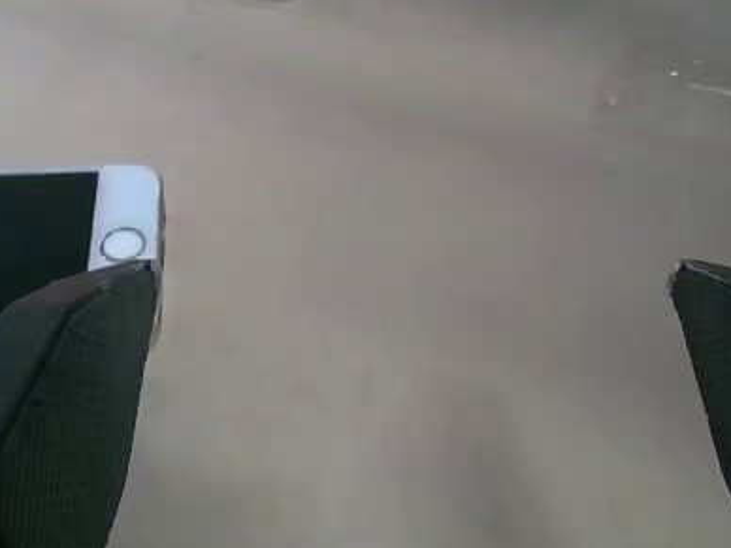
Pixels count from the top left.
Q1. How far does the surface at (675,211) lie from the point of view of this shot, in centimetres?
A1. Depth: 20.3 cm.

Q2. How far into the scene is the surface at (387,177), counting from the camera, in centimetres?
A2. That's 19.8 cm.

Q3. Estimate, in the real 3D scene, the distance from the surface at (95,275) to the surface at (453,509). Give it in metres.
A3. About 0.088 m.

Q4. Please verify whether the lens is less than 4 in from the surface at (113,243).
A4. no

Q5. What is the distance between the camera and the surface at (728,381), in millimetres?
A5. I'd estimate 90 mm.

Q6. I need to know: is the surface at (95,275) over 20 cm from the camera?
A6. no

